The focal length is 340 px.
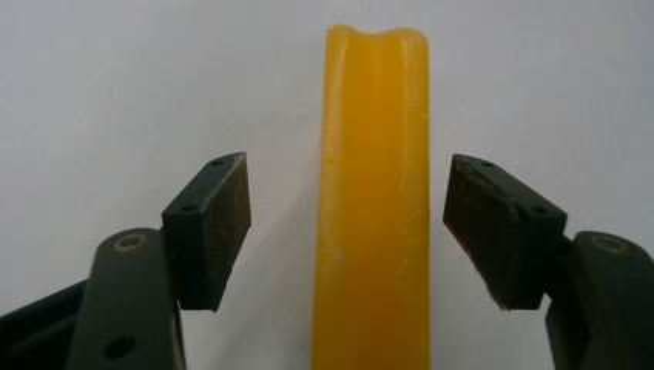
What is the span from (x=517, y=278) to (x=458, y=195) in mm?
31

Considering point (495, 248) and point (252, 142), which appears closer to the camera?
point (495, 248)

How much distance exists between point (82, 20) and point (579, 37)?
253 mm

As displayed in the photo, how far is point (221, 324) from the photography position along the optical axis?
0.481 ft

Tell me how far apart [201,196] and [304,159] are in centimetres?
8.5

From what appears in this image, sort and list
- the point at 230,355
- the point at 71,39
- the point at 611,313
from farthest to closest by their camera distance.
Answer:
1. the point at 71,39
2. the point at 230,355
3. the point at 611,313

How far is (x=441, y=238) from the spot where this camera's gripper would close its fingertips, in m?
0.074

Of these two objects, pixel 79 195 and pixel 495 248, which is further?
pixel 79 195

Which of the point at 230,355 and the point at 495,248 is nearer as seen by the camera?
the point at 495,248

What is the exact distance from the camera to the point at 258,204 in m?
0.156

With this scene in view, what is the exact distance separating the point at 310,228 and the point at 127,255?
0.092 metres

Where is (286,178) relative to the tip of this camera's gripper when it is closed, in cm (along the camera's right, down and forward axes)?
(-2.4, 0.1, 5.0)

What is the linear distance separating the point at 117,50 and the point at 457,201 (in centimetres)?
17.3

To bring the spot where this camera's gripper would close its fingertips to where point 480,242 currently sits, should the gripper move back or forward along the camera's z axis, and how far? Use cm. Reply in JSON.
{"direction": "back", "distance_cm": 1.8}

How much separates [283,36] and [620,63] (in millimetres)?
172

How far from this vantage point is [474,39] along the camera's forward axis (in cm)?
16.9

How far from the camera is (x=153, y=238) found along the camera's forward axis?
0.073 m

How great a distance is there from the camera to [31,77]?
0.534ft

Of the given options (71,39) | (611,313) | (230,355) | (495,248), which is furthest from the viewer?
(71,39)

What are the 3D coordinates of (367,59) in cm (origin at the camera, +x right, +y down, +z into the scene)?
(1.2, -3.7, 9.8)

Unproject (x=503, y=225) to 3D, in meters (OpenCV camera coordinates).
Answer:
(0.042, 0.010, 0.080)

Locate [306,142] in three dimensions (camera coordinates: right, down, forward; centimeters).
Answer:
(-1.0, -2.0, 16.1)

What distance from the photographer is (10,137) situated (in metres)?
0.158

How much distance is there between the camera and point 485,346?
14.7cm

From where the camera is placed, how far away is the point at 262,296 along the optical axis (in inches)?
5.86

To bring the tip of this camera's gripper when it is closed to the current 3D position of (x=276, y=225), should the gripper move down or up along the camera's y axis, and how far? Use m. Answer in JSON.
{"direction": "down", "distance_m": 0.023}

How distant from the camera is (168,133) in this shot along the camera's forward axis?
160 millimetres
